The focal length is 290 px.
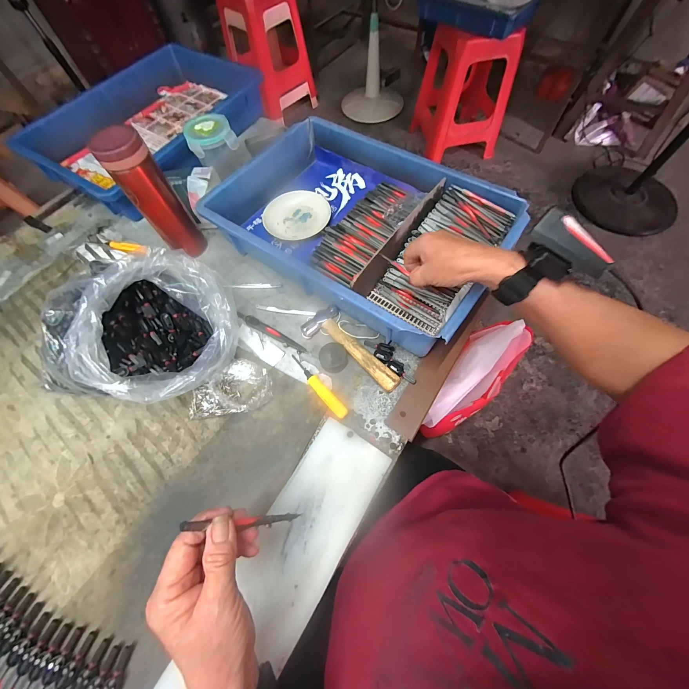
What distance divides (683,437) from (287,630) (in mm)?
358

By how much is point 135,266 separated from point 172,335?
0.100 metres

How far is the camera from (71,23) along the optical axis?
62.09 inches

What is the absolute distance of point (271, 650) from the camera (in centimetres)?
28.0

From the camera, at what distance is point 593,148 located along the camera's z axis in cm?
161.3

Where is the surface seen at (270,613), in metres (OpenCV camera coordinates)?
(-0.074, 0.268, 0.294)

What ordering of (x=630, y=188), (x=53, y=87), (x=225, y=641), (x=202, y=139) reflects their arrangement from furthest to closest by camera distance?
(x=53, y=87), (x=630, y=188), (x=202, y=139), (x=225, y=641)

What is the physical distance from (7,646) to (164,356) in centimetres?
31.7

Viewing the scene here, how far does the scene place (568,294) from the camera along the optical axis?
26.8 centimetres

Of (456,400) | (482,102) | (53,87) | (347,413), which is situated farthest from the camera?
(53,87)

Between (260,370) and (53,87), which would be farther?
(53,87)

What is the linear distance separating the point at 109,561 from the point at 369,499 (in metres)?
0.298

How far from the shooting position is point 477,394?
2.826 feet

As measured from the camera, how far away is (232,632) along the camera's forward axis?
196 millimetres

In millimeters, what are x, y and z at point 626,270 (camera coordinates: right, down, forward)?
(1339, -350, 1396)

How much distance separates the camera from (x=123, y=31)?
5.256ft

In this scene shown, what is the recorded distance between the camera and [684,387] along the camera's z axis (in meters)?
0.202

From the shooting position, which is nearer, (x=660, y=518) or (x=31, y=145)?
(x=660, y=518)

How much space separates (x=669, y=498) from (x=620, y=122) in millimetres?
2330

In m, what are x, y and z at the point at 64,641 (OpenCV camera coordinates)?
(-0.282, 0.299, 0.296)

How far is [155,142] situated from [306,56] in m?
1.505

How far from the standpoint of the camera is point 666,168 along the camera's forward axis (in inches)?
58.29

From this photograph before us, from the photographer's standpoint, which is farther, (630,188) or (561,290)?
(630,188)
